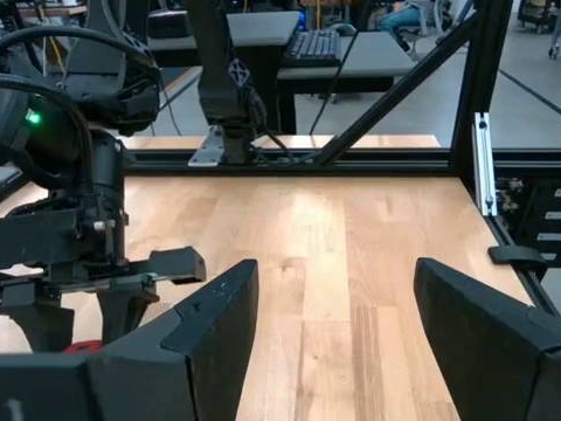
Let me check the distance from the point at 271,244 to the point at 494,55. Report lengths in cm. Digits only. 39.2
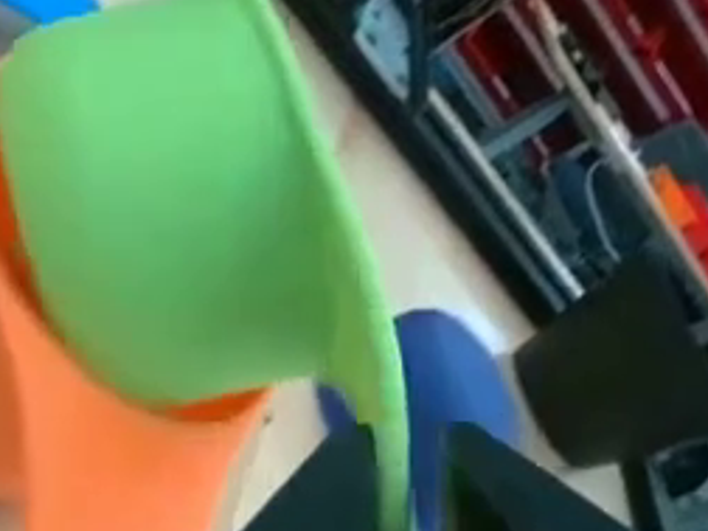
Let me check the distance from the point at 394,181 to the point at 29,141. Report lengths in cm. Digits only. 38.1
